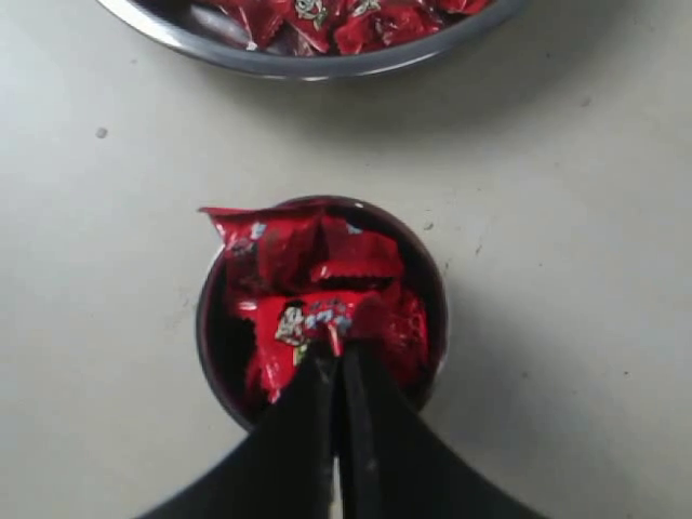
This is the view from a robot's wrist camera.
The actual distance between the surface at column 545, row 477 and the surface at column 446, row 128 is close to 5.6 inches.
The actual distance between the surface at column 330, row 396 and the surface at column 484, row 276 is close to 5.4 inches.
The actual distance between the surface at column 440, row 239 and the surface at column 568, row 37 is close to 4.0 inches.
